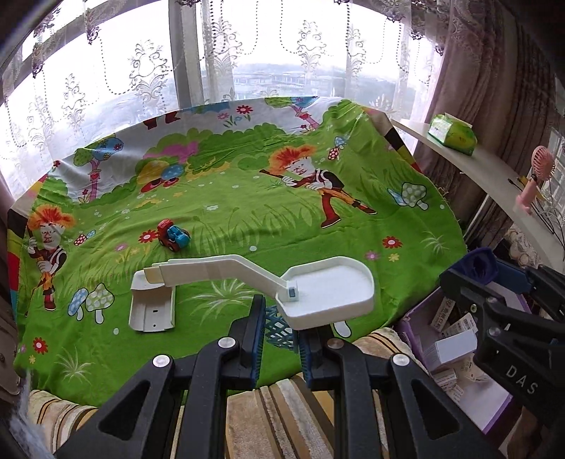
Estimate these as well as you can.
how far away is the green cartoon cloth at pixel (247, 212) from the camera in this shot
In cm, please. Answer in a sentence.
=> In camera coordinates, the green cartoon cloth at pixel (247, 212) has a depth of 36 centimeters.
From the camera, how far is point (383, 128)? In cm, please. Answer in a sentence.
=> In this image, the depth of point (383, 128) is roughly 38 centimeters.
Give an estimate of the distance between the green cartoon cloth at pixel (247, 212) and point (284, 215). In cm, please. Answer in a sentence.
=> Measured in 3D, the distance from the green cartoon cloth at pixel (247, 212) to point (284, 215) is 6 centimeters.
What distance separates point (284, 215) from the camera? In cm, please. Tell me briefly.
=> Point (284, 215) sits 36 centimeters from the camera.
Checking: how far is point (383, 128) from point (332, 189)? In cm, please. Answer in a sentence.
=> Taking depth into account, point (383, 128) and point (332, 189) are 19 centimeters apart.
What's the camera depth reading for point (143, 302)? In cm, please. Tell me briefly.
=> The z-distance from the camera to point (143, 302) is 24 centimeters.
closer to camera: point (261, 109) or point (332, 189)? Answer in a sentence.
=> Comparing point (261, 109) with point (332, 189), the nearer to the camera is point (332, 189).
